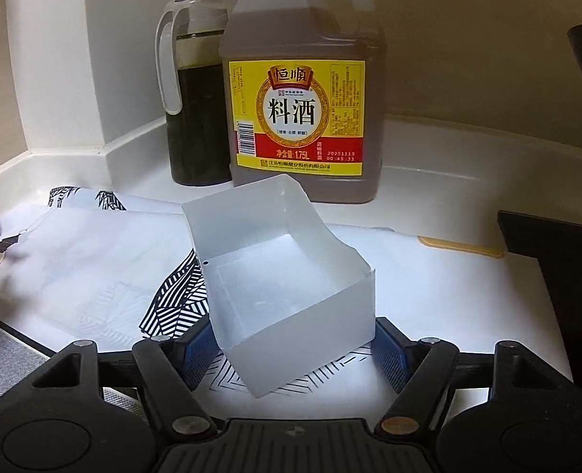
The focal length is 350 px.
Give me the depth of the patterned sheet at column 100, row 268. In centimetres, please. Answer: Its depth is about 22.2 cm.
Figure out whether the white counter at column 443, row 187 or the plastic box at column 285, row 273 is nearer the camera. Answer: That would be the plastic box.
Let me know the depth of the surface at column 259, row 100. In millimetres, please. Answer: Close to 276 mm.
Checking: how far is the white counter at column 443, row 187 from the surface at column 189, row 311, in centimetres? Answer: Close to 27.3 cm.
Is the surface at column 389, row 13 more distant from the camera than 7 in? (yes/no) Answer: Yes
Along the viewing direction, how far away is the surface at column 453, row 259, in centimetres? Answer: Close to 19.2 cm.
